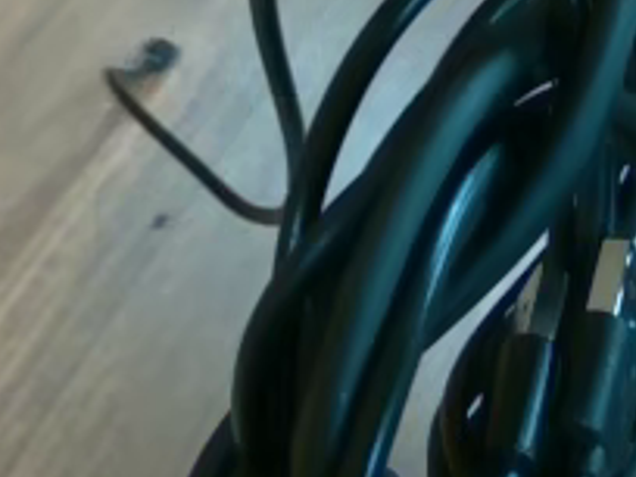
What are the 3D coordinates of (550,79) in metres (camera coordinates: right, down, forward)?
(0.023, -0.016, 0.099)

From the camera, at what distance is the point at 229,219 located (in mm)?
319

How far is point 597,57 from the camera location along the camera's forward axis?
96 millimetres

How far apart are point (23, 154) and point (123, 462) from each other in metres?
0.097

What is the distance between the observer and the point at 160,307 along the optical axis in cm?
30.2

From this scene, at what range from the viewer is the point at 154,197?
0.314m

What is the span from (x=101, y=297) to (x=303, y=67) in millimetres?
109

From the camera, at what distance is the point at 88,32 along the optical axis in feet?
1.075

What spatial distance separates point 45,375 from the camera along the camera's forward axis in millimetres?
285

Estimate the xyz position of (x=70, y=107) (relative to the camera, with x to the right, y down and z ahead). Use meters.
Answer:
(-0.078, -0.041, 0.317)

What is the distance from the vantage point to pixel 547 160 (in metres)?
0.096

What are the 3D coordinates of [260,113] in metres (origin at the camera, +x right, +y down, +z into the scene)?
(-0.019, -0.042, 0.336)

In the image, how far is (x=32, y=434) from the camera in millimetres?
278

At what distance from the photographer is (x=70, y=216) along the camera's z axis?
0.997 ft

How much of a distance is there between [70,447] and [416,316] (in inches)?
8.32
